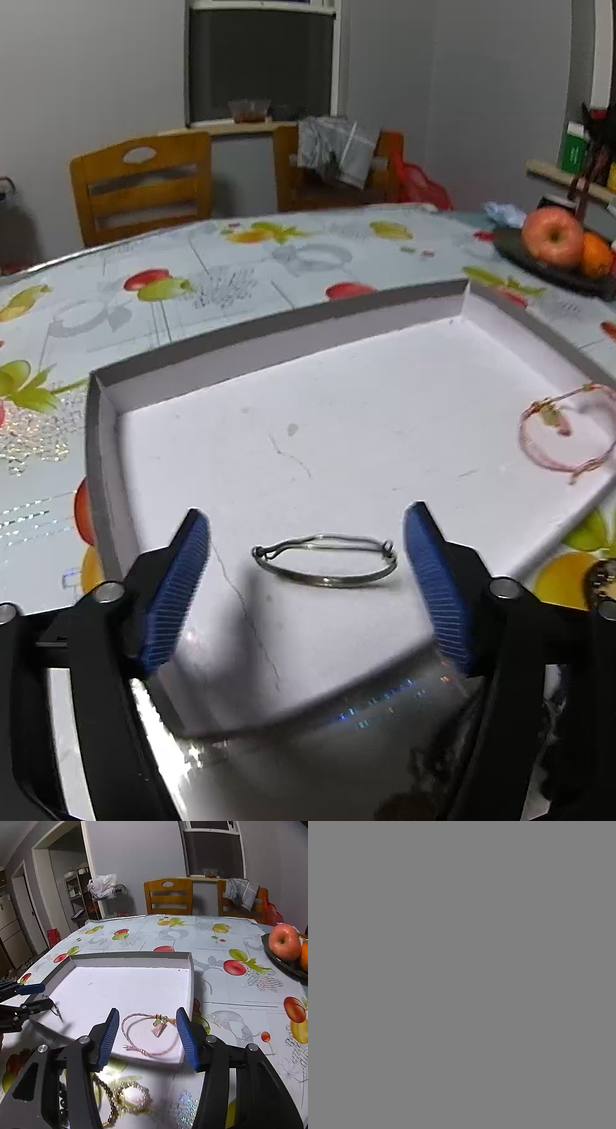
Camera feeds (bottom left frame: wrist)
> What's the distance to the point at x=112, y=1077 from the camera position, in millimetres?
about 138 mm
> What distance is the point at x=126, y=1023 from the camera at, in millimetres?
about 199 mm
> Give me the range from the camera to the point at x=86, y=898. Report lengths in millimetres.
about 2117 mm
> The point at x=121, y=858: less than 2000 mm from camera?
yes
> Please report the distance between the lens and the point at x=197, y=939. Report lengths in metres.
about 0.380 m
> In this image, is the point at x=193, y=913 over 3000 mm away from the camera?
no
